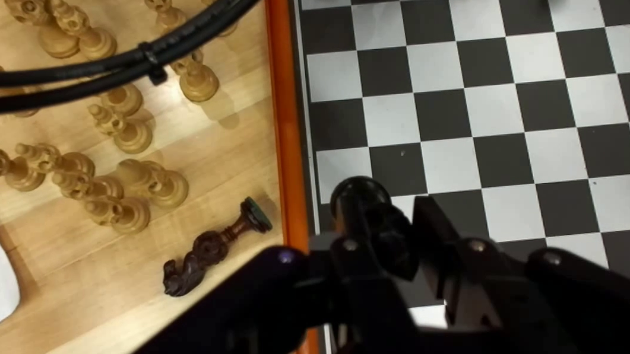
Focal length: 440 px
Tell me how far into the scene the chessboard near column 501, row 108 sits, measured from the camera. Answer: Approx. 33.4 cm.
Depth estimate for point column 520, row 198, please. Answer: Approx. 32.0 cm.
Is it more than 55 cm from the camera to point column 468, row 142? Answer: No.
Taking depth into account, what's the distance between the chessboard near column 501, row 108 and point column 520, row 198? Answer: Approx. 7.0 cm.
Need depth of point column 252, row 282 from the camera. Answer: Approx. 10.7 cm.
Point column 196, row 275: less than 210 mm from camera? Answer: No.
